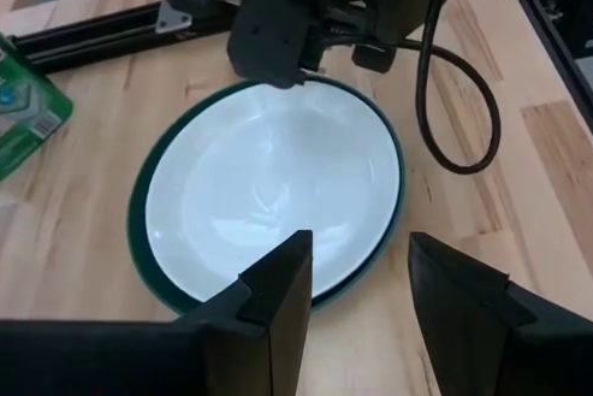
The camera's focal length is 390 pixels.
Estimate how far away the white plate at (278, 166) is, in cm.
35.1
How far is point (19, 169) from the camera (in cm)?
46.4
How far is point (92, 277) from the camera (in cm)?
37.2
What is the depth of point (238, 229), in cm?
35.3
